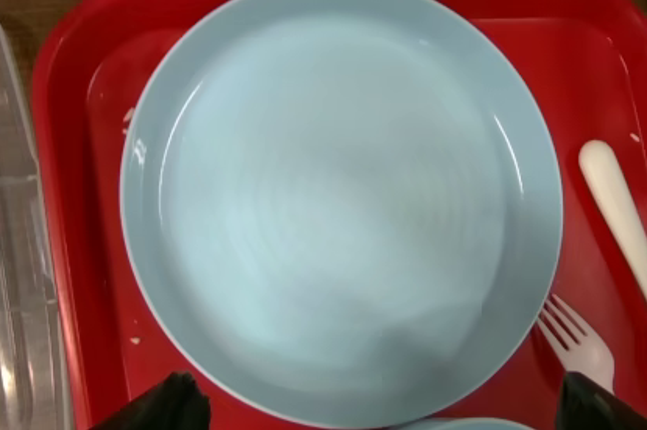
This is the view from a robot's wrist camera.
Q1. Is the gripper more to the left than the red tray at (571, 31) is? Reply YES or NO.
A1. YES.

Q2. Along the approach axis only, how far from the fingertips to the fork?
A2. 11.8 centimeters.

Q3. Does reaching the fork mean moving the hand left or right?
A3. Right.

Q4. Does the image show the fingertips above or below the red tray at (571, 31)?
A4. Below.

